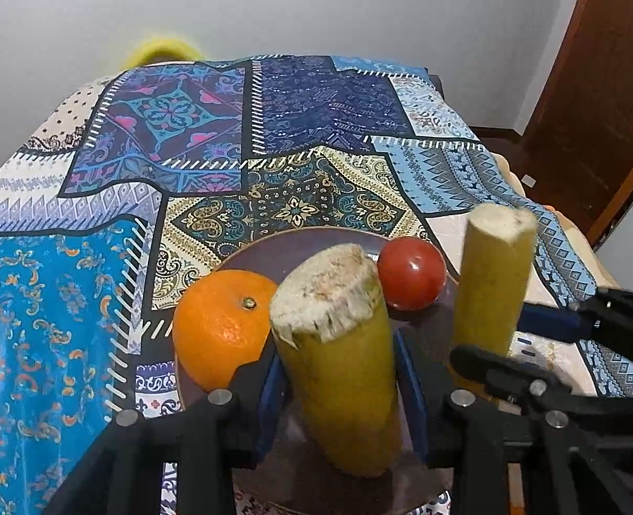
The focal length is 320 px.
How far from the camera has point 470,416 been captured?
0.064 meters

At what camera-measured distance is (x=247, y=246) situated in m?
0.221

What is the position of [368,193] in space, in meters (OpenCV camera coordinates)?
(0.050, -0.062, 0.307)

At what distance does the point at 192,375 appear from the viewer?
0.142m

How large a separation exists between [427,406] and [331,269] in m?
0.046

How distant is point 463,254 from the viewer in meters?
0.127

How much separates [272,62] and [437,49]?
3.890 feet

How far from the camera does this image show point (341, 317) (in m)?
0.080

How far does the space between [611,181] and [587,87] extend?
0.563 metres

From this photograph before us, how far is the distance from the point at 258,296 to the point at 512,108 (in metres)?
2.201

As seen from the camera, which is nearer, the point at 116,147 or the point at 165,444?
the point at 165,444

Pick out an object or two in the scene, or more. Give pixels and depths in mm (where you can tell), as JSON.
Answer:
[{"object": "round orange fruit", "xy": [221, 326], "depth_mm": 137}, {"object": "bright patchwork cloth", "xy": [30, 315]}, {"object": "small round red tomato", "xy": [412, 281], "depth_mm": 190}, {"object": "round dark purple plate", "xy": [292, 489], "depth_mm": 123}]

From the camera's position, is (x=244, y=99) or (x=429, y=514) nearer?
(x=429, y=514)

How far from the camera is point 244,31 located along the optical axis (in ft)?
3.036

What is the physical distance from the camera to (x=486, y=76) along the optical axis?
1.393m

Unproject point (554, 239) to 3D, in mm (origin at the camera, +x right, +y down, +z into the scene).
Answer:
(256, -20, 281)

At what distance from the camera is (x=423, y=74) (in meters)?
0.478

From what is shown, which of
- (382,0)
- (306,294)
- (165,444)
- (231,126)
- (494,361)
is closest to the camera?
(165,444)
